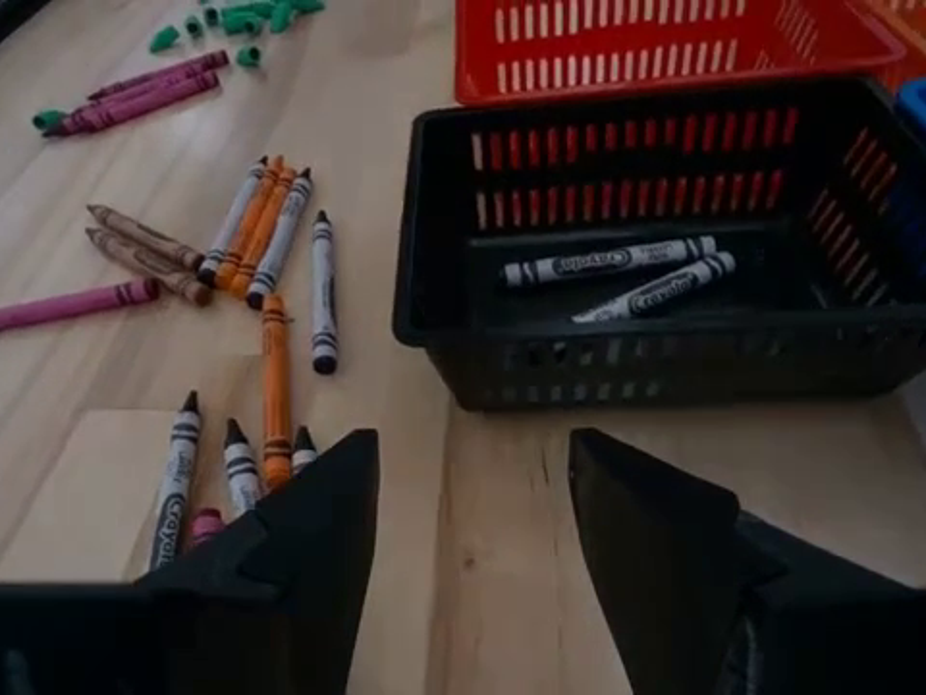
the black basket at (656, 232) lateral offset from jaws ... right 8.0 centimeters
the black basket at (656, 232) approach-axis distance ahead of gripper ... 15.2 centimeters
